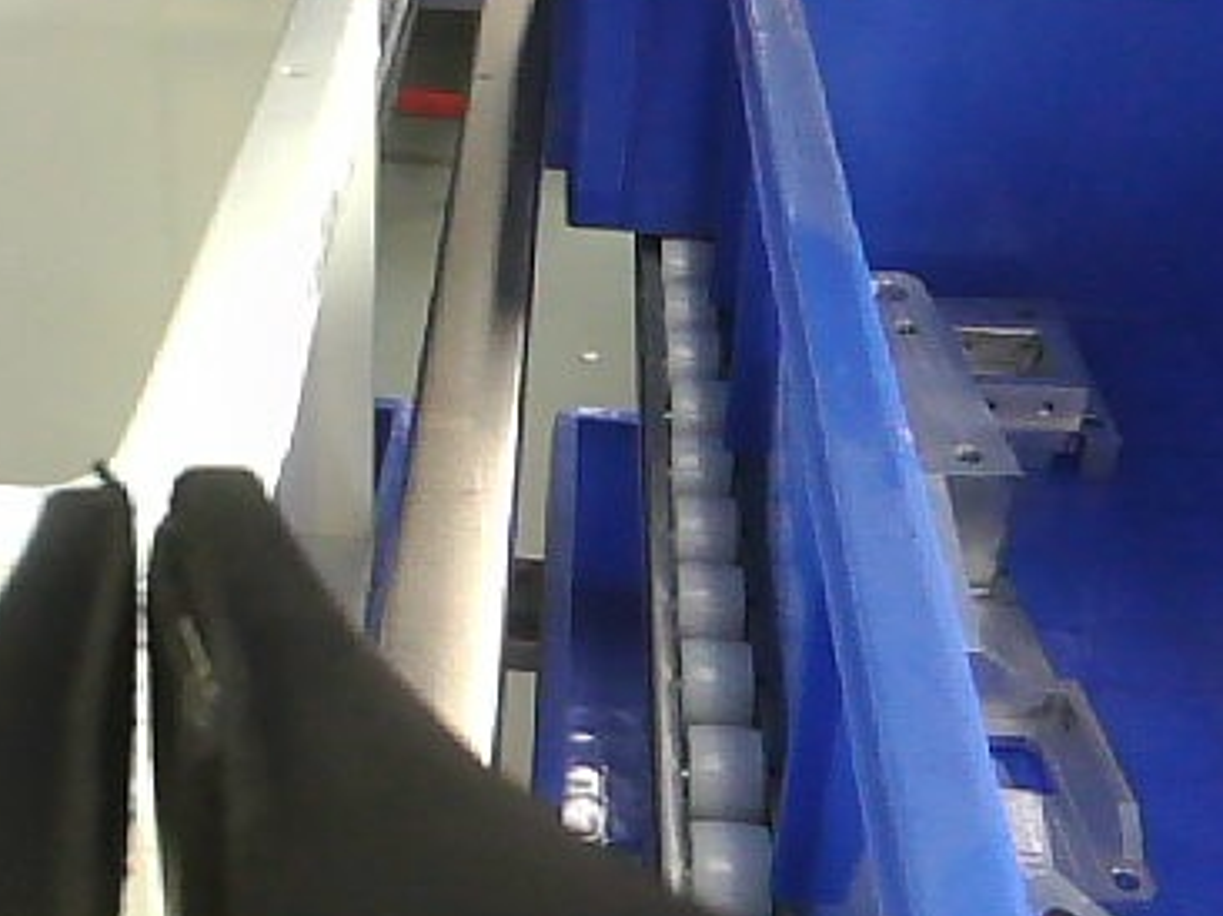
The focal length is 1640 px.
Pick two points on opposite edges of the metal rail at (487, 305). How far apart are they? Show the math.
Physical size ≈ 3.7 cm
Edge pixels: (433, 302), (530, 309)
Size in pixels = sqrt((530 - 433)^2 + (309 - 302)^2) = 97 px
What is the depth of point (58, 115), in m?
0.487
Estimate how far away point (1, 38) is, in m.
0.476
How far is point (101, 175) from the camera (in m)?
0.494
